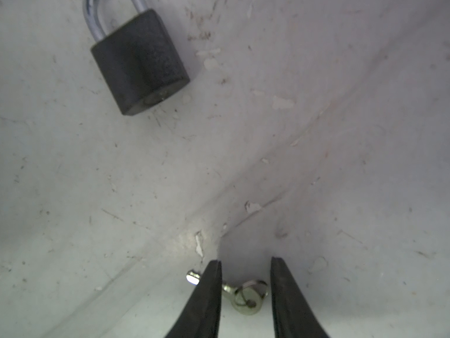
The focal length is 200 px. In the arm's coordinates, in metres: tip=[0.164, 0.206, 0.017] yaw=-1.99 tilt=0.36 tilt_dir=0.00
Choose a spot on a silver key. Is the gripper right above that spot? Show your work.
Silver key: at (247, 299)
Where the gripper would land: (243, 263)
Gap right in the picture ~ 0.001 m
Gap up in the picture ~ -0.018 m
Picture right, in the arm's axes = (cos(yaw), sin(yaw)) = (cos(-1.99), sin(-1.99)) = (-0.407, -0.913)
Picture up, in the arm's axes = (-sin(yaw), cos(yaw)) = (0.913, -0.407)
Move = gap right * picture right + gap up * picture up = 0.001 * (-0.407, -0.913) + (-0.018) * (0.913, -0.407) = (-0.017, 0.006) m
Target = tip + move = (0.164, 0.206) + (-0.017, 0.006) = (0.147, 0.212) m
Distance to move = sqrt((-0.017)**2 + 0.006**2) = 0.018 m
Lined up (within 0.02 m)? 0.018 < 0.02, so yes
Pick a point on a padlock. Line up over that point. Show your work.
Padlock: at (137, 58)
Where the gripper would land: (243, 263)
Gap right in the picture ~ -0.041 m
Gap up in the picture ~ 0.089 m
Picture right, in the arm's axes = (cos(yaw), sin(yaw)) = (cos(-1.99), sin(-1.99)) = (-0.407, -0.913)
Picture up, in the arm's axes = (-sin(yaw), cos(yaw)) = (0.913, -0.407)
Move = gap right * picture right + gap up * picture up = -0.041 * (-0.407, -0.913) + 0.089 * (0.913, -0.407) = (0.098, 0.001) m
Target = tip + move = (0.164, 0.206) + (0.098, 0.001) = (0.262, 0.207) m
Distance to move = sqrt(0.098**2 + 0.001**2) = 0.098 m
Lined up to begin with (within 0.02 m)? 0.098 >= 0.02, so no
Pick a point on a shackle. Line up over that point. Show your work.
Shackle: at (98, 32)
Where the gripper would land: (243, 263)
Gap right in the picture ~ -0.065 m
Gap up in the picture ~ 0.102 m
Picture right, in the arm's axes = (cos(yaw), sin(yaw)) = (cos(-1.99), sin(-1.99)) = (-0.407, -0.913)
Picture up, in the arm's axes = (-sin(yaw), cos(yaw)) = (0.913, -0.407)
Move = gap right * picture right + gap up * picture up = -0.065 * (-0.407, -0.913) + 0.102 * (0.913, -0.407) = (0.120, 0.018) m
Target = tip + move = (0.164, 0.206) + (0.120, 0.018) = (0.284, 0.224) m
Distance to move = sqrt(0.120**2 + 0.018**2) = 0.121 m
Lined up to begin with (within 0.02 m)? 0.121 >= 0.02, so no
